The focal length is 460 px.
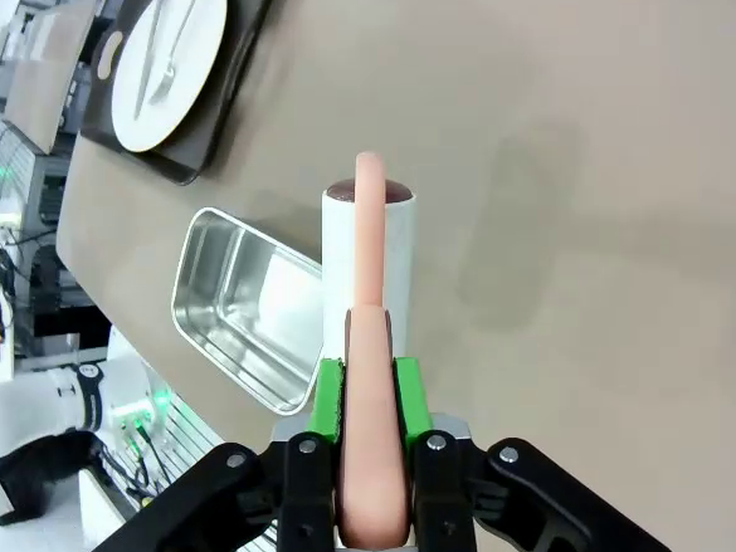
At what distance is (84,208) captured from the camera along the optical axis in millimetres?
657

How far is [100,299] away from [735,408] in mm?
770

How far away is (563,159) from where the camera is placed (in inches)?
11.17

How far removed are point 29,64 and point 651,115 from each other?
2311 millimetres

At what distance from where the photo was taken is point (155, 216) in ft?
1.75

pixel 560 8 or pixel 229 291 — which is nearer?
pixel 560 8

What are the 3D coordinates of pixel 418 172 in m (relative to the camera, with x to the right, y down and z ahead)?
(0.038, -0.079, 0.342)

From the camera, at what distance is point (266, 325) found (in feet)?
1.40

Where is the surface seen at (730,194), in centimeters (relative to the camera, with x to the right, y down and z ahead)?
(23.1, -5.2, 22.3)

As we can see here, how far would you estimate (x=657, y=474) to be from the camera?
247 mm

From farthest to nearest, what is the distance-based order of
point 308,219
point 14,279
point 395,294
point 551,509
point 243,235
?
1. point 14,279
2. point 243,235
3. point 308,219
4. point 395,294
5. point 551,509

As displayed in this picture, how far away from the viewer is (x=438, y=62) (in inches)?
12.98

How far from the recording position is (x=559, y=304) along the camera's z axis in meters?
0.29

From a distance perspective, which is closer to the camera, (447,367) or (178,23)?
(447,367)

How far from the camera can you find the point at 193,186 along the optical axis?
1.607ft

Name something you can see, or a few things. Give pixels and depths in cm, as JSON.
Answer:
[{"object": "roll", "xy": [368, 260], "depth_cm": 18.4}]

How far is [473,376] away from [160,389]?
651 mm

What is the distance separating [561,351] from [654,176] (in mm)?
133
